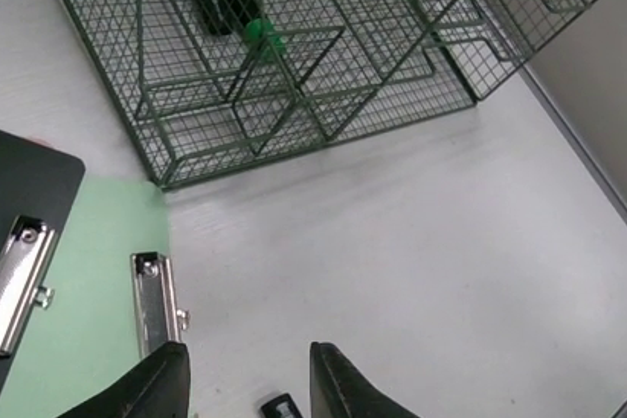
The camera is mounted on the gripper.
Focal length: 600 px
[request] In this gripper-camera shot, is the metal clip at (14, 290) positioned within 400 millimeters of the fingertips, measured point to point?
[reply] Yes.
[request] Seen in this image, does the green clipboard at (78, 347) lie right or left of the gripper?
[reply] Left.
[request] Suppose the gripper extends 190 millimeters forward. Do the fingertips end up short of the point level with the green clipboard at (78, 347)?
[reply] No.
